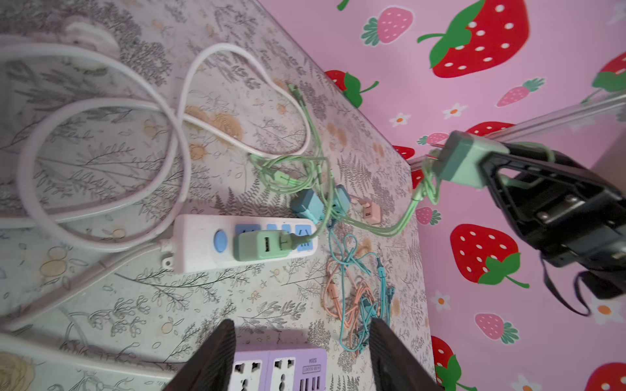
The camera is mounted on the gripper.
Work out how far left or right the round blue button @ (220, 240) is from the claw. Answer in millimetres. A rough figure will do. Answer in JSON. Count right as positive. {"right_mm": -84}
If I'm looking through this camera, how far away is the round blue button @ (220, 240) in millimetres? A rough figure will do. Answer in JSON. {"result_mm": 218}
